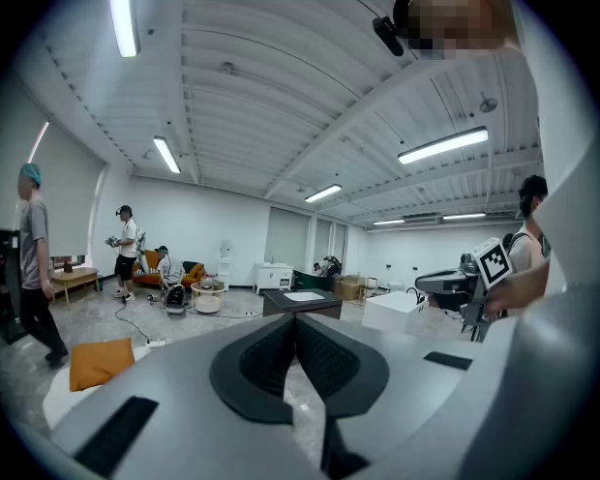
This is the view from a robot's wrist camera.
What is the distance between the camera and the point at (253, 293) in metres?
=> 3.55m
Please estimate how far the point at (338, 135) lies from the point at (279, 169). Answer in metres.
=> 1.60m
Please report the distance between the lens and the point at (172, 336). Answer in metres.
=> 1.22m
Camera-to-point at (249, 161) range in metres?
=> 2.60m
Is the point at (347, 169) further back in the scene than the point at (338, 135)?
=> yep
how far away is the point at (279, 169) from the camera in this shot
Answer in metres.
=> 2.88m
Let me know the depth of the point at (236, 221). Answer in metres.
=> 3.80m
